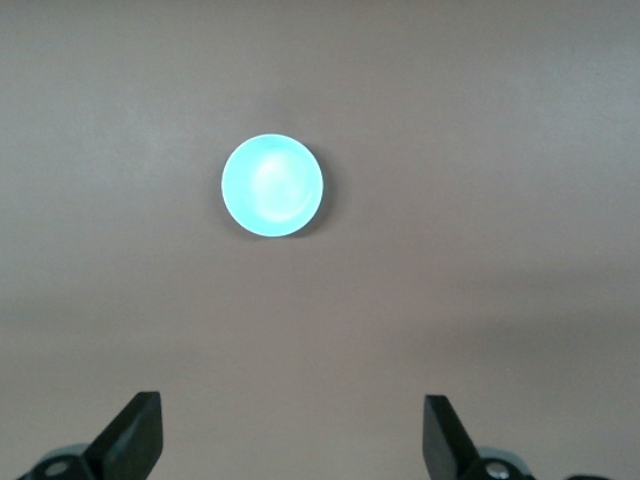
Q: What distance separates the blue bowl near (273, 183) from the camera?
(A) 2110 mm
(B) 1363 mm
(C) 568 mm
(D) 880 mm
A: C
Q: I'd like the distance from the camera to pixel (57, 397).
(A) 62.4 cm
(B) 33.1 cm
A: A
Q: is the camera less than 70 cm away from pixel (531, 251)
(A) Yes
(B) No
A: A
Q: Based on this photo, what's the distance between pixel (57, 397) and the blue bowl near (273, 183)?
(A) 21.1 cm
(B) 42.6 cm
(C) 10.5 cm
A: B
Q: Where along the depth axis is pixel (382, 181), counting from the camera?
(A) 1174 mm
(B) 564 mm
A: B
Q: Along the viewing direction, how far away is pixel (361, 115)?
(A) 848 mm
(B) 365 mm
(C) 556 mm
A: C
